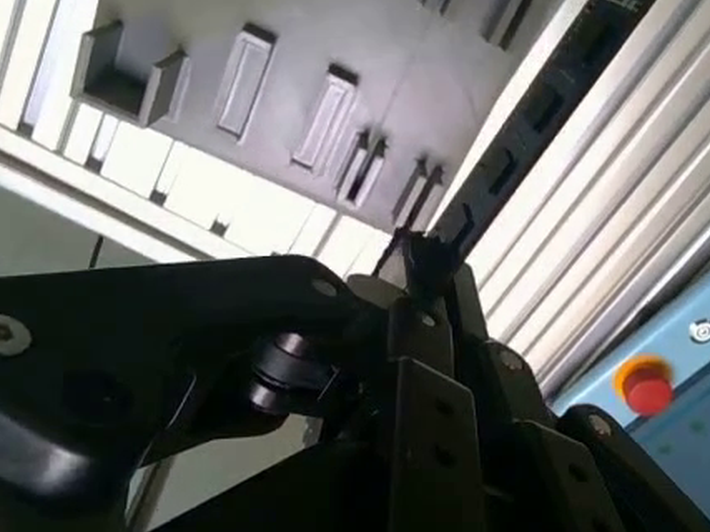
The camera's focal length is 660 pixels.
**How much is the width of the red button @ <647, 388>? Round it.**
~0.03 meters

